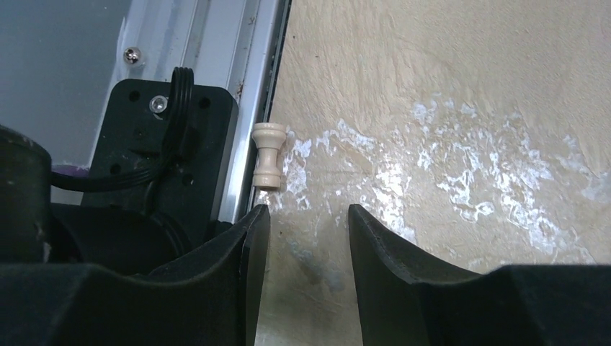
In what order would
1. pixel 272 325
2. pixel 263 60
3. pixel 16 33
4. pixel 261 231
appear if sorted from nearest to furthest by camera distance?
pixel 261 231, pixel 272 325, pixel 263 60, pixel 16 33

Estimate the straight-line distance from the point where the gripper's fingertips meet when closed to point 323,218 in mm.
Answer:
11

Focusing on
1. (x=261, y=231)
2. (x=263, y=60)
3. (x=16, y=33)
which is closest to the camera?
(x=261, y=231)

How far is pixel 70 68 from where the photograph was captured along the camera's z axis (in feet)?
0.610

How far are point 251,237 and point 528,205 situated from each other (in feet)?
0.425

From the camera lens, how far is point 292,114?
0.552 ft

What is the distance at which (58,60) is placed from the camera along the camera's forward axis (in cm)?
19.0

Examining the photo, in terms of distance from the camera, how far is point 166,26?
18.2 cm

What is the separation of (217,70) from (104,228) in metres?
0.104

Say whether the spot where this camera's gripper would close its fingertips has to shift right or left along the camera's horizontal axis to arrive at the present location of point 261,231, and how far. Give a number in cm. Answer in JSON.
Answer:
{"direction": "left", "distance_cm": 1.8}

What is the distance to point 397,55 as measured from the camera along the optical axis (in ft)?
0.549

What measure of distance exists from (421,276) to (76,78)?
0.216 m

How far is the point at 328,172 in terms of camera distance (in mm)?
160

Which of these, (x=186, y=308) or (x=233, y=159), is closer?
(x=186, y=308)

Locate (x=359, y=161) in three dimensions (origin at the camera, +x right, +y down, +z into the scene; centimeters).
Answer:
(2.5, -0.8, 15.9)

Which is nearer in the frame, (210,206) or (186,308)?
(186,308)

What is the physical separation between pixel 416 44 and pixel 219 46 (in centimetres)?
11.0

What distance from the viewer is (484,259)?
0.144 metres

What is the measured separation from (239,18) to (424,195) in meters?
0.143

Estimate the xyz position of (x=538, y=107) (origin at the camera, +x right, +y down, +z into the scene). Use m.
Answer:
(0.113, -0.035, 0.154)

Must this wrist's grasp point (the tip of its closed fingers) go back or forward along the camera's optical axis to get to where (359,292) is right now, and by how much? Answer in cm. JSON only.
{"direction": "back", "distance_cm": 3.0}

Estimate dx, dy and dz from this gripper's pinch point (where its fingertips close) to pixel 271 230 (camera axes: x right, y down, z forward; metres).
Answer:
(-0.018, 0.011, 0.009)

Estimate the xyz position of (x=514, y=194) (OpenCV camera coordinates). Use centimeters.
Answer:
(9.6, 0.8, 14.8)

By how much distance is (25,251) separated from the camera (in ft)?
0.199

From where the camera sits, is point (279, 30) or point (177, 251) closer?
point (177, 251)

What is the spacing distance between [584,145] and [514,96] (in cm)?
3.9

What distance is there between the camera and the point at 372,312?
0.093 metres
